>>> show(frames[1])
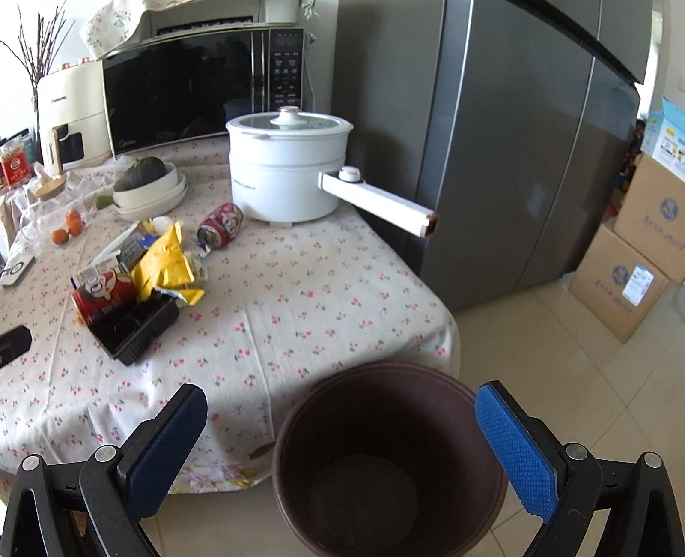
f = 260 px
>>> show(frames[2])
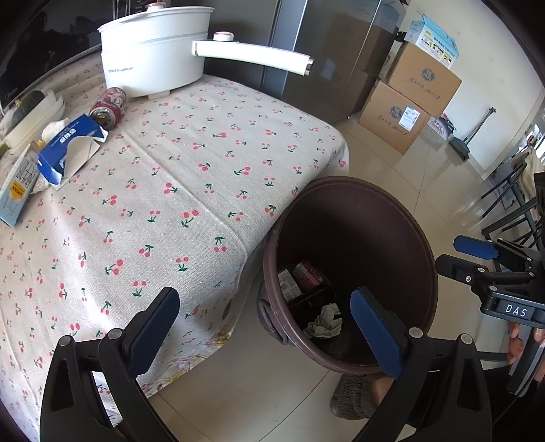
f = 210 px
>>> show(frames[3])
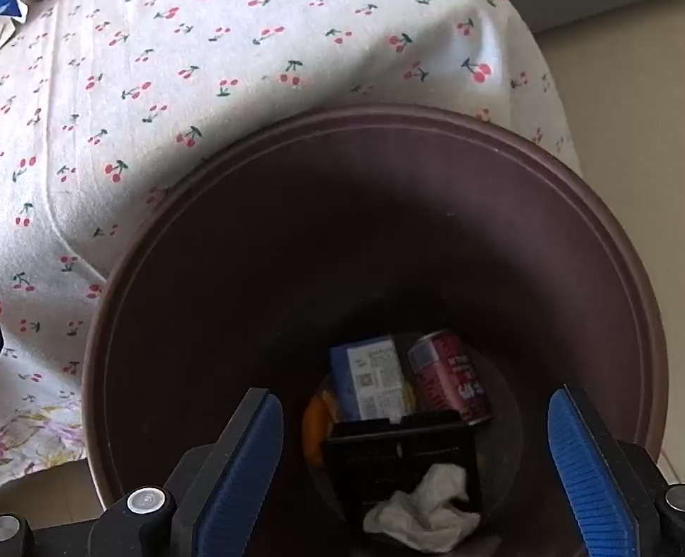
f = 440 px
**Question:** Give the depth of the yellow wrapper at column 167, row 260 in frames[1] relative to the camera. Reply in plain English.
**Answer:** About 321mm.

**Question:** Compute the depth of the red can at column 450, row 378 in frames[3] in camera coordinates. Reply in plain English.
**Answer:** The red can at column 450, row 378 in frames[3] sits about 377mm away.

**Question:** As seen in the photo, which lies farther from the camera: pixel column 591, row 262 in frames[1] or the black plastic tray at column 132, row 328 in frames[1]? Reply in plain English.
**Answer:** Pixel column 591, row 262 in frames[1] is deeper.

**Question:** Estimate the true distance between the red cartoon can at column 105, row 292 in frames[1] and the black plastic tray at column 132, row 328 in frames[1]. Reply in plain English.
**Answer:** That's roughly 61mm.

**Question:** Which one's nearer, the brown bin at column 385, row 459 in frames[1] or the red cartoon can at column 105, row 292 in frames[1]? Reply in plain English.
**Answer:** the red cartoon can

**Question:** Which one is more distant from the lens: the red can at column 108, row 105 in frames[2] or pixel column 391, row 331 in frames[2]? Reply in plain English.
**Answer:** I'd go with the red can at column 108, row 105 in frames[2].

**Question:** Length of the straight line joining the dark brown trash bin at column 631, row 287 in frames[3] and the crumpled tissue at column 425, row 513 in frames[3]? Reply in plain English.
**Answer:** Approximately 227mm.

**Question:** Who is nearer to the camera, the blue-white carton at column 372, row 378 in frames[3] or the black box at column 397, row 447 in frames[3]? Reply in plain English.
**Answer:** That would be the black box.

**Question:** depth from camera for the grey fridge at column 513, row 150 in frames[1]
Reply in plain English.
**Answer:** Around 538mm.

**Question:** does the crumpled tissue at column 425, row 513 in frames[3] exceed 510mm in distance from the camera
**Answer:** no

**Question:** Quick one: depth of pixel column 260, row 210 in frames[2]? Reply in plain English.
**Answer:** Around 188mm.

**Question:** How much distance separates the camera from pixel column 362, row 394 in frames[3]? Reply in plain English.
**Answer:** Depth: 386mm.

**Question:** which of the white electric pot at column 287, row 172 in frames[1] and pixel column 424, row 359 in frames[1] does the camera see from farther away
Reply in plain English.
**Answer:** The white electric pot at column 287, row 172 in frames[1] sits farther back.

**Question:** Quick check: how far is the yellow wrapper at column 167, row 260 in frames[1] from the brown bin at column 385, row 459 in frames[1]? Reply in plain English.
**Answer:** Close to 485mm.

